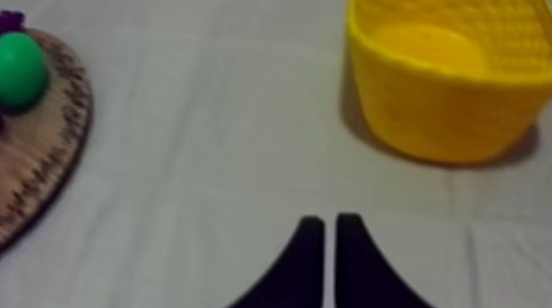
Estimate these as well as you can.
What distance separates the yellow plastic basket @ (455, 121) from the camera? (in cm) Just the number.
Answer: 33.5
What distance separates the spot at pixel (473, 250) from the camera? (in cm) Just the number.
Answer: 33.5
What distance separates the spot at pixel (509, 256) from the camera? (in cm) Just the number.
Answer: 33.0
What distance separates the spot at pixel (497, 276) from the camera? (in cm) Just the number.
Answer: 32.0
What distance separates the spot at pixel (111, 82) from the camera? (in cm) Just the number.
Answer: 44.5
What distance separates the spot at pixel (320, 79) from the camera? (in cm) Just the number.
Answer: 45.2
